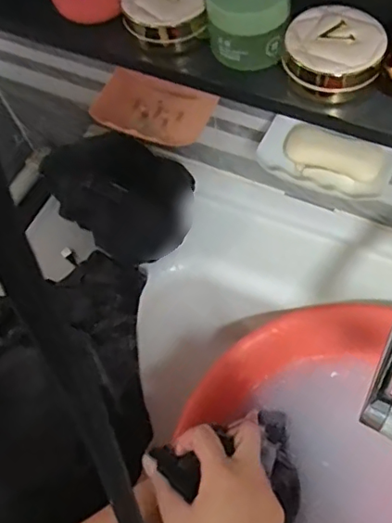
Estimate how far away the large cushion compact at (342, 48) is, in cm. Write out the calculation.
Edges: (283, 54), (386, 54)
Actual size: about 7.8 cm
Size in the image = 386 - 283 = 103 px
Focal length: about 560 px
Depth = focal length * actual size / size in the image = 560 * 7.8 / 103 = 42.4 cm
